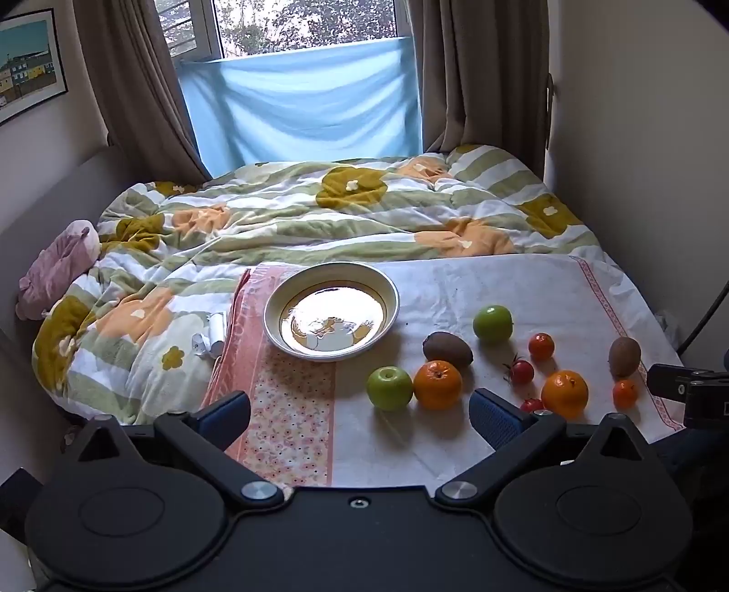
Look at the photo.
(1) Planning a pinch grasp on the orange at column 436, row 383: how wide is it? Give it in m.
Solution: Roughly 0.056 m.
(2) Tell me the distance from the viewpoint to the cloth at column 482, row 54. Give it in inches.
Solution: Around 39.4 in.
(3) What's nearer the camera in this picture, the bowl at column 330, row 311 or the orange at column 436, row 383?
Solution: The orange is closer to the camera.
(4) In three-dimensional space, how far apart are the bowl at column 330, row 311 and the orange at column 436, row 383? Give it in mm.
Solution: Estimated: 214 mm.
